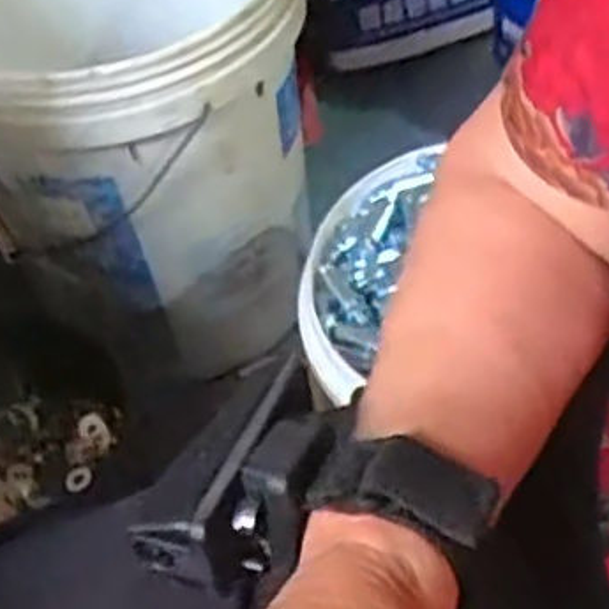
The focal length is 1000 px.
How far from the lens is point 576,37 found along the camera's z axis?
0.29 meters

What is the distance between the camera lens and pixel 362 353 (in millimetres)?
697

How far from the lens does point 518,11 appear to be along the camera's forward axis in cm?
116.3

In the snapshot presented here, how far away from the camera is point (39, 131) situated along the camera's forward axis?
0.72m

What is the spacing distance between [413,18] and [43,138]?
22.85 inches

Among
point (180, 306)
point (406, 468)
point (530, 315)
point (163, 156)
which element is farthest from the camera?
point (180, 306)

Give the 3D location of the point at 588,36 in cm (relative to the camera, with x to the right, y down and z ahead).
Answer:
(8.2, -7.8, 29.2)

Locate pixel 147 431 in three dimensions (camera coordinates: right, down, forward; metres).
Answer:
(-0.128, 0.104, 0.821)

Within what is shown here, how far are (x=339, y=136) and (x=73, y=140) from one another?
1.661 feet

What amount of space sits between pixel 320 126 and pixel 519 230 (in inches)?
34.48

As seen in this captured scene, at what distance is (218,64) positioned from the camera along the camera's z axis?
710 millimetres

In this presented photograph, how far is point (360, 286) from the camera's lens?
2.377ft

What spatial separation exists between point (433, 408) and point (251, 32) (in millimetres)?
482

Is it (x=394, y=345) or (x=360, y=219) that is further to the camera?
(x=360, y=219)

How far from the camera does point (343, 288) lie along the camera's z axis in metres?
0.73

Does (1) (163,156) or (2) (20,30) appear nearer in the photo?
(1) (163,156)

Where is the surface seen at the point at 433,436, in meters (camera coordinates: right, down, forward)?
(0.037, 0.038, 0.282)

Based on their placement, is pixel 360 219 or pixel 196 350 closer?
pixel 360 219

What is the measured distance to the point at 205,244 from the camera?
33.24 inches

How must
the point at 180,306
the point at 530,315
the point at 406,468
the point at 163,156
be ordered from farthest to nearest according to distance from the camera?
1. the point at 180,306
2. the point at 163,156
3. the point at 530,315
4. the point at 406,468

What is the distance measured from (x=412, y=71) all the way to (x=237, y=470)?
3.271 ft

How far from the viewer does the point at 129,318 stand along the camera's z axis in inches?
35.41

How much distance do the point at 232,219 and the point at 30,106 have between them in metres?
0.20
